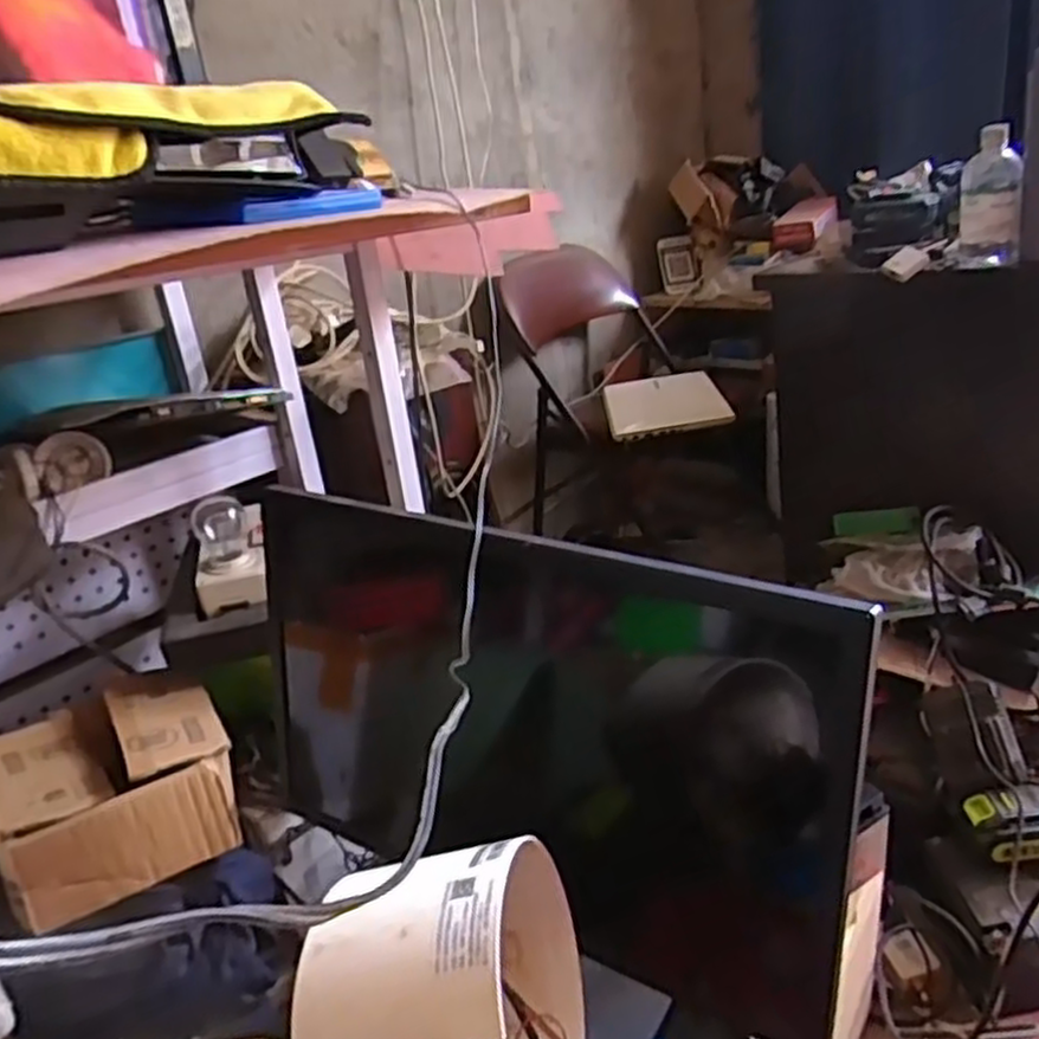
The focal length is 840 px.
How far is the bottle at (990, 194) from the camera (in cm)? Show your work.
Opposite edges: (997, 122), (987, 261)
Actual size ≈ 18.3 cm
Apparent size = sqrt((997 - 987)^2 + (261 - 122)^2) = 139 px
Distance = focal length * actual size / apparent size = 840 * 18.3 / 139 = 110.6 cm
